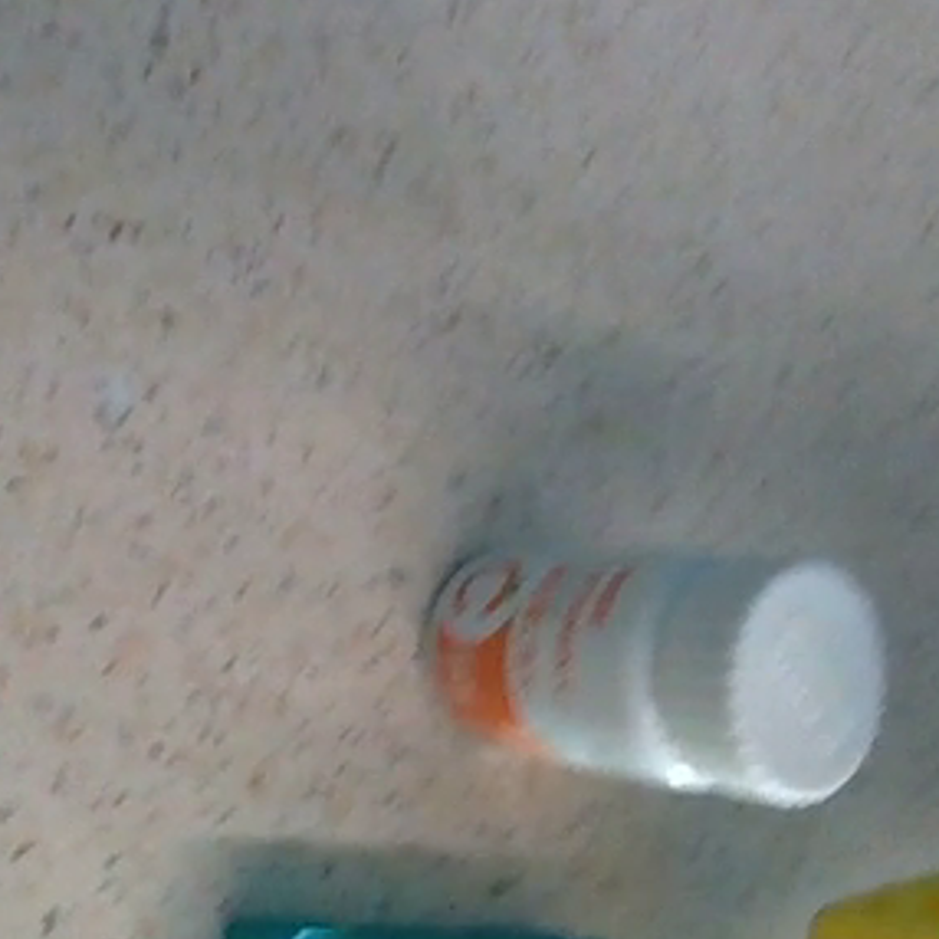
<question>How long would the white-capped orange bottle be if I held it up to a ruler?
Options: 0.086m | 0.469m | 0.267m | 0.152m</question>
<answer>0.086m</answer>
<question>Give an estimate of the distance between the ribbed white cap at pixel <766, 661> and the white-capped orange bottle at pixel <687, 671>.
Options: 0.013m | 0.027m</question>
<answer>0.013m</answer>
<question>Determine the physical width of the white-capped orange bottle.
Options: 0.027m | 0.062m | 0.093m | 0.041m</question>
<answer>0.041m</answer>
